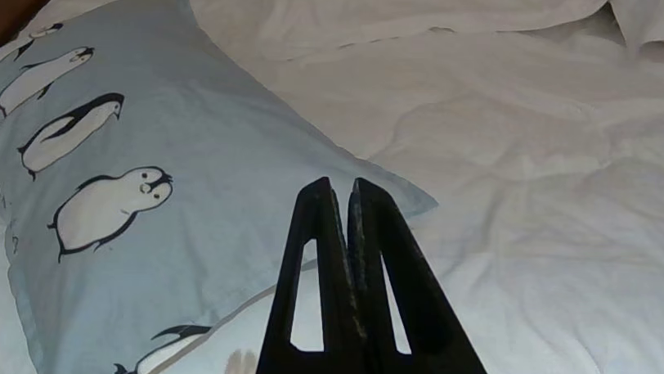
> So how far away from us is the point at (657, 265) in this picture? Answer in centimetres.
I'd estimate 57.4 centimetres.
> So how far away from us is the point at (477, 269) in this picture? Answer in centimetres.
I'd estimate 55.3 centimetres.
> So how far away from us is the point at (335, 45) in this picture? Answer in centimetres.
I'd estimate 93.9 centimetres.
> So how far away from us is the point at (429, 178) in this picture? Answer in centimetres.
I'd estimate 67.1 centimetres.
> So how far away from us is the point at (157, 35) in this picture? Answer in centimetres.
I'd estimate 61.8 centimetres.
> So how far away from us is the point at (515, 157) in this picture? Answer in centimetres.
I'd estimate 71.2 centimetres.
